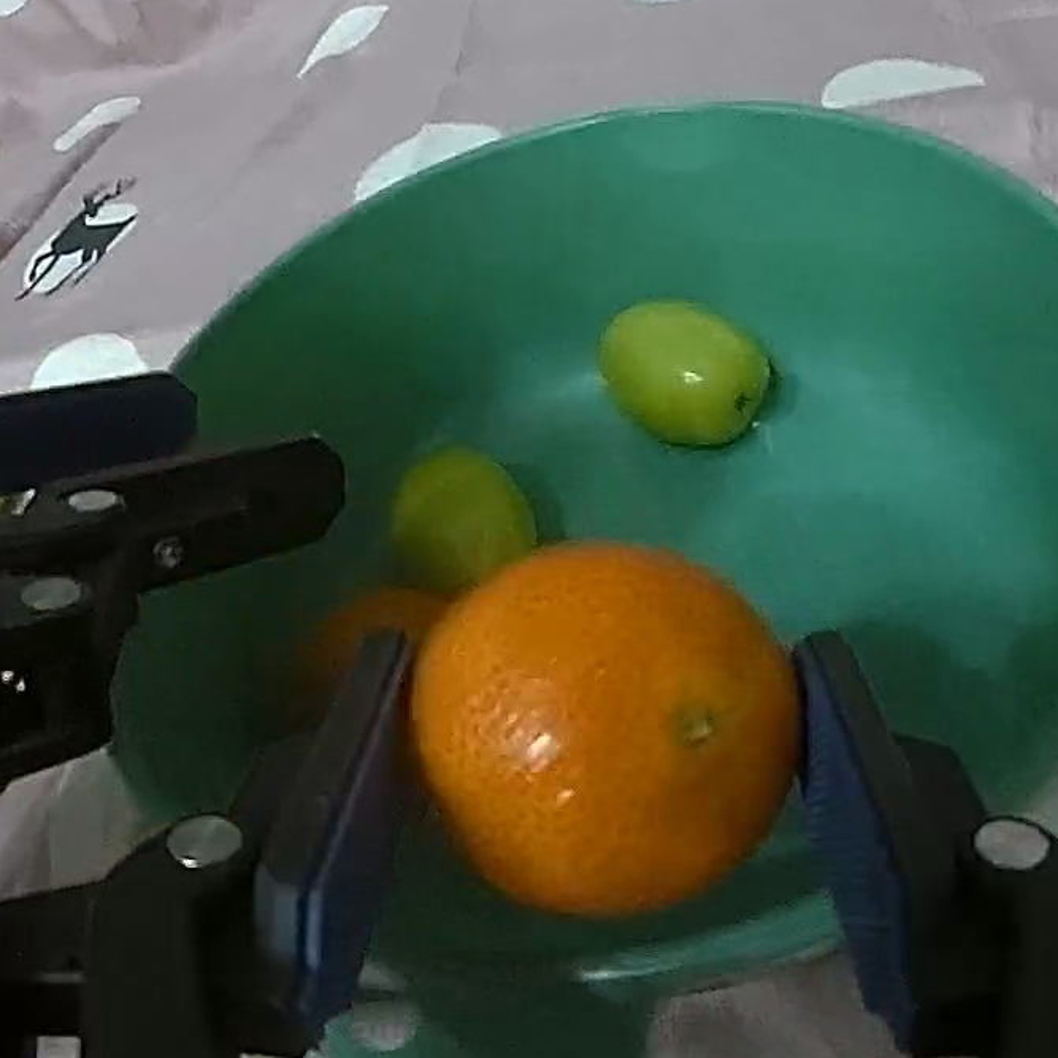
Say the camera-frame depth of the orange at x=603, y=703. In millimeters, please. Around 94 millimeters
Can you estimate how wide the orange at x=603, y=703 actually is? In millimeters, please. Around 41 millimeters
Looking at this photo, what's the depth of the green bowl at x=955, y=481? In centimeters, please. Around 22.2 centimeters
